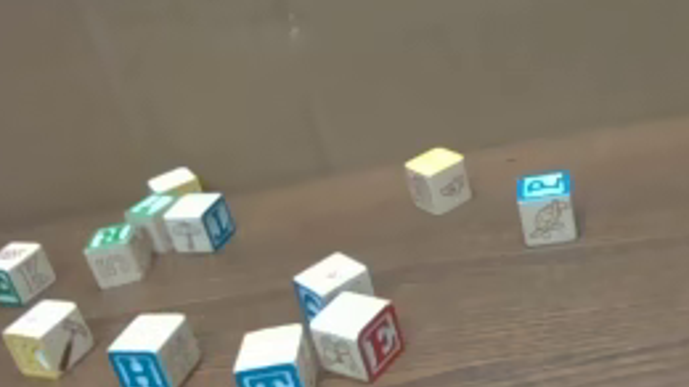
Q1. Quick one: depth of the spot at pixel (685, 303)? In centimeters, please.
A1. 40.3

